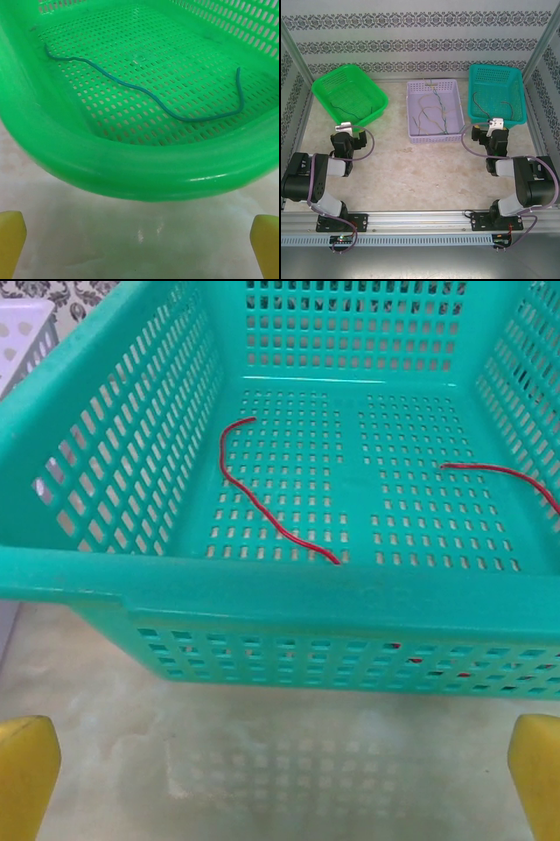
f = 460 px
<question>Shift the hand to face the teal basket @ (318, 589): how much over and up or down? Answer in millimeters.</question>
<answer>right: 7 millimeters, up: 27 millimeters</answer>
